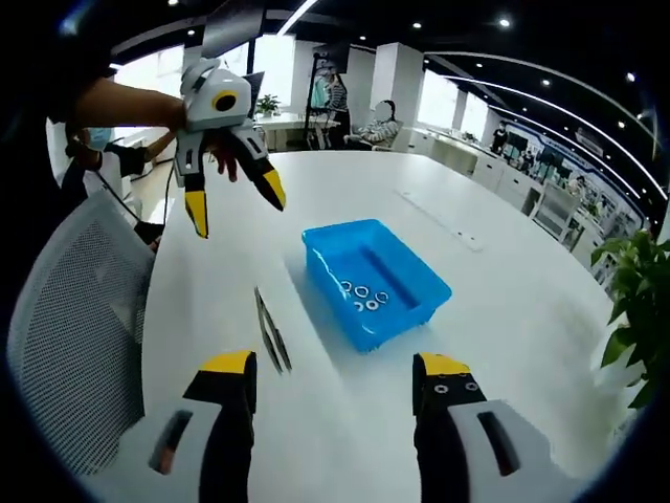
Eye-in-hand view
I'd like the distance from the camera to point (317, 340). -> The estimated depth of point (317, 340) from the camera is 22.3cm.
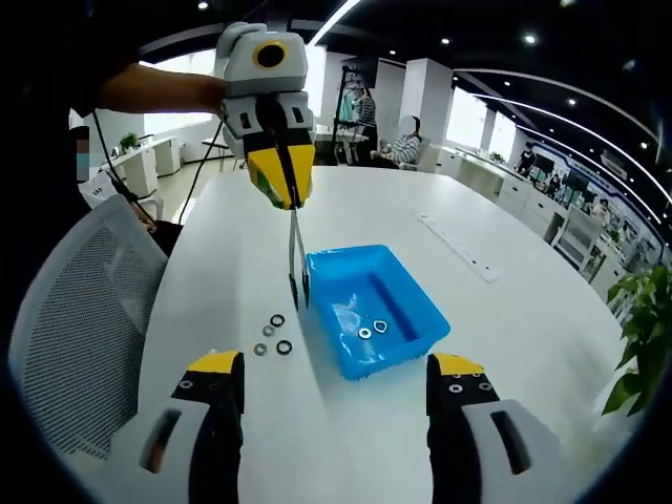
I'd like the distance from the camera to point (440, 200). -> The estimated depth of point (440, 200) from the camera is 70.5cm.
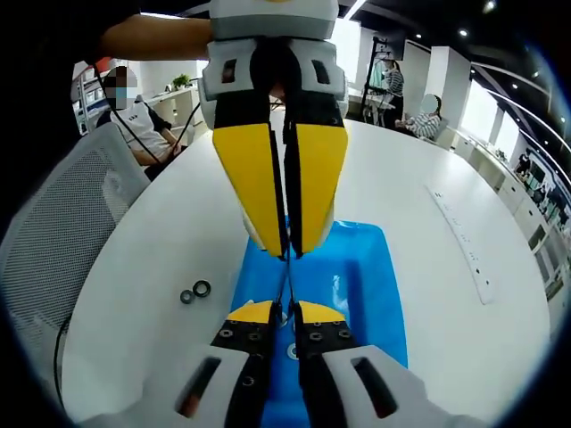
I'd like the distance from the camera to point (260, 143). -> The estimated depth of point (260, 143) from the camera is 6.0cm.
